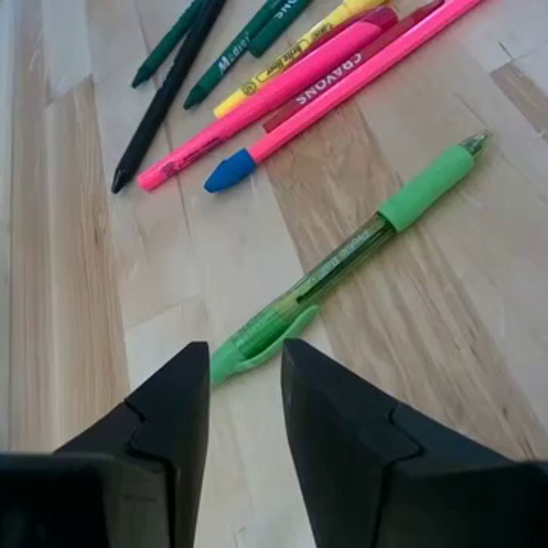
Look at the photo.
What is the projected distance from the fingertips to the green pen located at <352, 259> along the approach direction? 7.0 cm from the fingertips.
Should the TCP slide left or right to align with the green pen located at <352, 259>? Confirmed: right.
